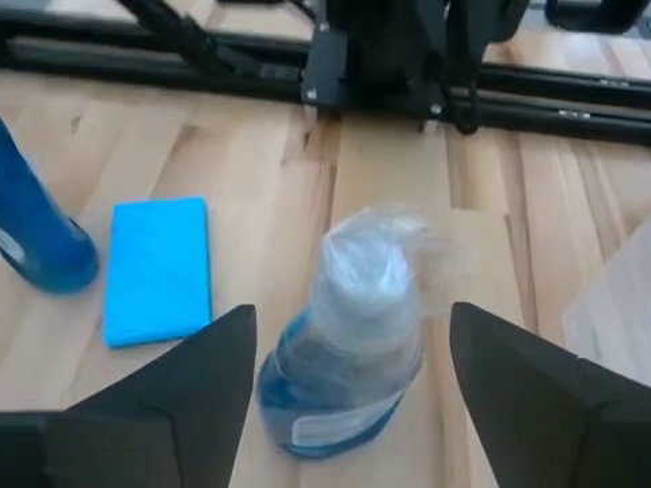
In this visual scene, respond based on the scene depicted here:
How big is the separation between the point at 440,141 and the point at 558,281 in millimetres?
151

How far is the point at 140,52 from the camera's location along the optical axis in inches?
16.30

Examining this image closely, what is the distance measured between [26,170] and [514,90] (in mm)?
399

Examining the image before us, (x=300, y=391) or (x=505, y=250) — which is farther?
(x=505, y=250)

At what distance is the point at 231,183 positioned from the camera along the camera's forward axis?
34.3cm

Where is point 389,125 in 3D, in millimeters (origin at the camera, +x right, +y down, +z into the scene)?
(57, -105, 393)

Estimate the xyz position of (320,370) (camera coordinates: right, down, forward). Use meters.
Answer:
(-0.002, 0.040, 0.140)

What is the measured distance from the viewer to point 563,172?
0.38 metres

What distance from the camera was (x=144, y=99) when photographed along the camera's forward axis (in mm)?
391

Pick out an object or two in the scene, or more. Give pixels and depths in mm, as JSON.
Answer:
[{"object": "small blue bottle", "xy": [345, 355], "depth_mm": 129}]

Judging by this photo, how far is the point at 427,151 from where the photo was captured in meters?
0.38

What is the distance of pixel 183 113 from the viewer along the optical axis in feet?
1.26

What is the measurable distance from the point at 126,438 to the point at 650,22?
2.98 meters

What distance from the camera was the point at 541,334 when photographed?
28.9 centimetres

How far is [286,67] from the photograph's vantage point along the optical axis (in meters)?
0.40

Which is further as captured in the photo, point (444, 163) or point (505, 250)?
point (444, 163)

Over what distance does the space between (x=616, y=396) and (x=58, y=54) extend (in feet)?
1.57

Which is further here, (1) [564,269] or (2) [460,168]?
(2) [460,168]
